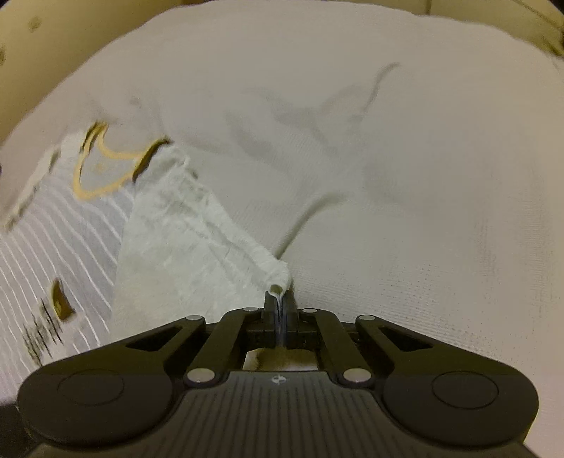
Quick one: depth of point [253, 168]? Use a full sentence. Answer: The range from the camera to point [253, 168] is 222 mm.
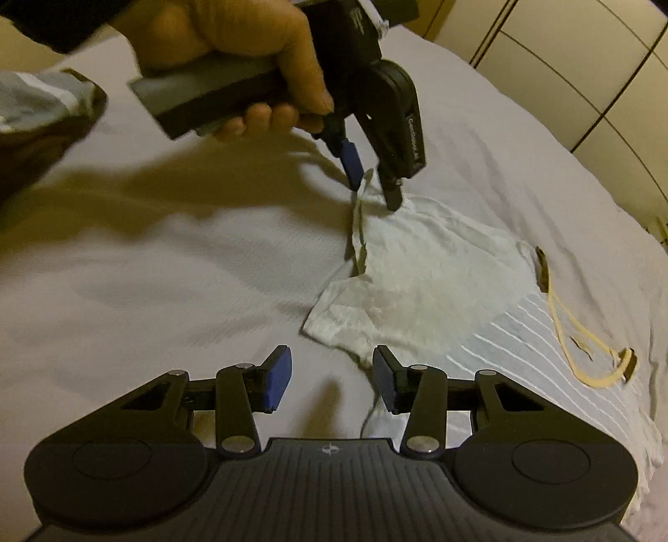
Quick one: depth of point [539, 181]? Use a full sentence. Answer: The range from the camera to point [539, 181] is 408 mm.
